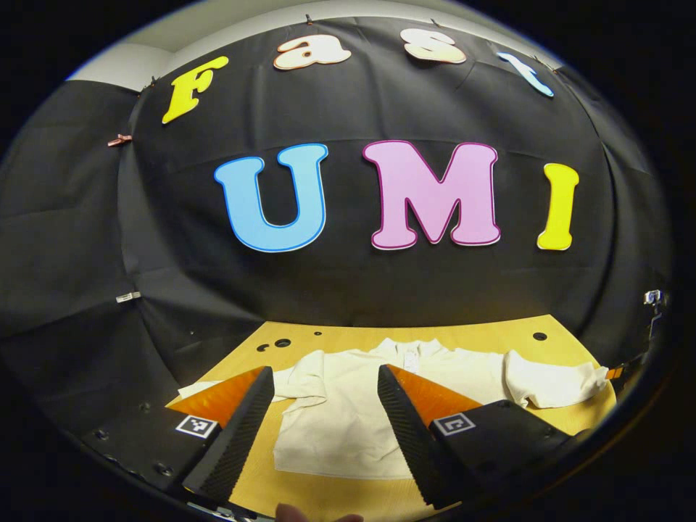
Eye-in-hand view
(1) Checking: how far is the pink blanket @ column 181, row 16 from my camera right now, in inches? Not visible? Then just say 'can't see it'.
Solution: can't see it
(2) What is the depth value of the table @ column 483, row 337, in inches? Not visible? Then just say 'can't see it'.
Solution: 23.9
(3) Tell me which of the garment @ column 359, row 406 and the spot at column 209, row 266 is more distant from the lens. Not visible? Then just say 'can't see it'.
Solution: spot at column 209, row 266
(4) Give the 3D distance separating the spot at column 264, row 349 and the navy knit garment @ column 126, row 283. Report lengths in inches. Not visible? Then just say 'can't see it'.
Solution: can't see it
(5) what is distance of the spot at column 159, row 364 to the camera
Report lengths in inches.
Solution: 23.9
